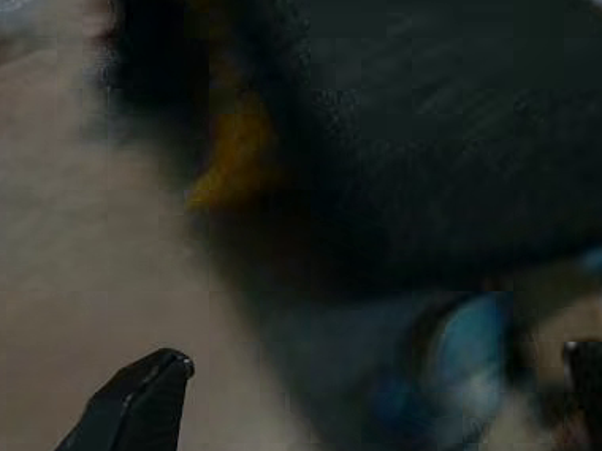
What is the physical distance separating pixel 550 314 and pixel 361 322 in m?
0.046

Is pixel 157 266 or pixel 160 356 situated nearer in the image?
pixel 160 356

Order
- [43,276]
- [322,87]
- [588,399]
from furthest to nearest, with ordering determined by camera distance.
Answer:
[43,276]
[322,87]
[588,399]

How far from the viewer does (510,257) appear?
13.2 centimetres

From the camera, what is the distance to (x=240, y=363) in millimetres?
153

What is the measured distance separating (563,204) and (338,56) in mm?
59

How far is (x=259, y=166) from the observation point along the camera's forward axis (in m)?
0.181

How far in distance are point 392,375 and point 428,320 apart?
0.020m

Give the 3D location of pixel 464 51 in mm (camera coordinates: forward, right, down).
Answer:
(152, 39, -41)

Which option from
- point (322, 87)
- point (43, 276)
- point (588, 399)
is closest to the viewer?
point (588, 399)

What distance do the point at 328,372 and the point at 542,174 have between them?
0.218ft

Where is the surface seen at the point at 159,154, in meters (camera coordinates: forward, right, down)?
(0.214, -0.046, -0.023)

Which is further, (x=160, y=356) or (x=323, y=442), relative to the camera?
(x=323, y=442)

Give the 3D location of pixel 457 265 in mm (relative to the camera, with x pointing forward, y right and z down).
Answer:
(128, 31, 8)

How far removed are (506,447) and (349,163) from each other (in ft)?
0.234

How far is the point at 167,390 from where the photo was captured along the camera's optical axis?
9.4cm

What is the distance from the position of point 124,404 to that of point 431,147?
83mm

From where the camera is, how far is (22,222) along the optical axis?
18.6 centimetres

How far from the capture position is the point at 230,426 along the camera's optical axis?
140 millimetres

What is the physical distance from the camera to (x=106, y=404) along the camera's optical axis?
0.267 feet

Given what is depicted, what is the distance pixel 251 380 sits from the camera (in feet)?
0.490

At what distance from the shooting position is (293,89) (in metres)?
0.139
